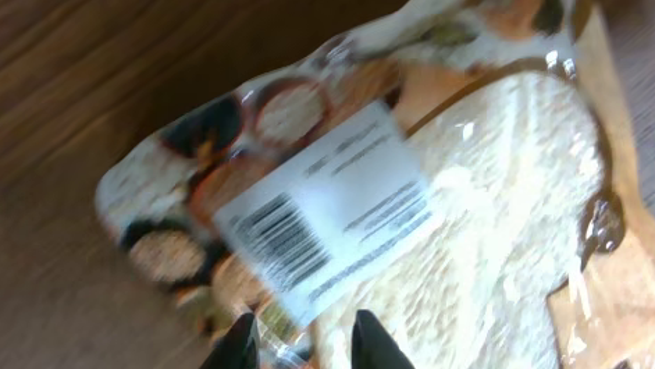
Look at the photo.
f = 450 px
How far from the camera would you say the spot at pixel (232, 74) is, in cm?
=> about 12.0 centimeters
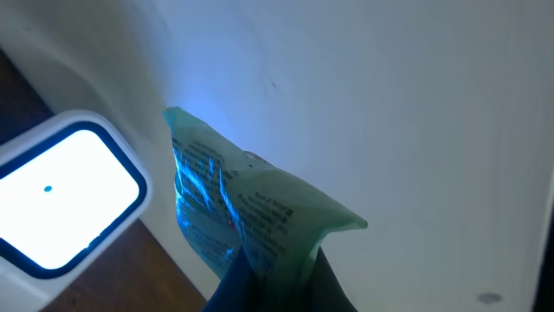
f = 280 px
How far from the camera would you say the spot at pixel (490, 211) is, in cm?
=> about 20.7 centimeters
